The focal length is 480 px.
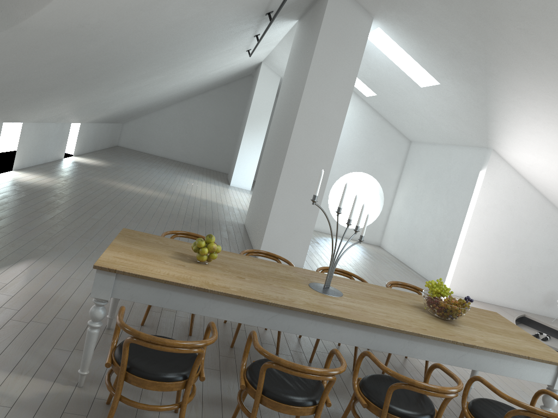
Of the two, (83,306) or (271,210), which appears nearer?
(83,306)

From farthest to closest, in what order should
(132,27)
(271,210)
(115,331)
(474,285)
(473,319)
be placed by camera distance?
(474,285), (271,210), (132,27), (473,319), (115,331)

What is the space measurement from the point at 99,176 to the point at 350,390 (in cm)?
857

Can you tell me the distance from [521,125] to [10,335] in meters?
6.45

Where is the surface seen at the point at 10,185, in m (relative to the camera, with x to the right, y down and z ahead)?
(-4.25, -0.14, 7.65)

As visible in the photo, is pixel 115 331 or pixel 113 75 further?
pixel 113 75

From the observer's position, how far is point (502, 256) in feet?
27.8

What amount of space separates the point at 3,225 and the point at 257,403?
442 centimetres

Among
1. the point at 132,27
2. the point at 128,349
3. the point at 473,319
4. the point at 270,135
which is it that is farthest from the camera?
the point at 270,135

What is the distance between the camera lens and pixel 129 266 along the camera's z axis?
294 cm

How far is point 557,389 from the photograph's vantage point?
3.41 meters

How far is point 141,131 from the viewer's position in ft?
63.0

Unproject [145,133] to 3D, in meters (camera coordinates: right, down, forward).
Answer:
(-5.31, -2.43, 19.24)

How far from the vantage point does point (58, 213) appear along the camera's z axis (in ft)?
22.2

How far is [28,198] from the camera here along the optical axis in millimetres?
7154

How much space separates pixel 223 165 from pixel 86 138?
6895 millimetres

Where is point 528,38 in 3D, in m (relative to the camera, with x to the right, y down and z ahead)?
(2.50, -1.57, 4.84)

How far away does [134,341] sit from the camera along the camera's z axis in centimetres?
228

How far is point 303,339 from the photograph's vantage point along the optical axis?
4.66 m

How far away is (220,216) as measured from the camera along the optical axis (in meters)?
9.94

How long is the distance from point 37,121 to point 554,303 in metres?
10.3

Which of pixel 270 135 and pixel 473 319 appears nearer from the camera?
pixel 473 319

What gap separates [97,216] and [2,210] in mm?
1318
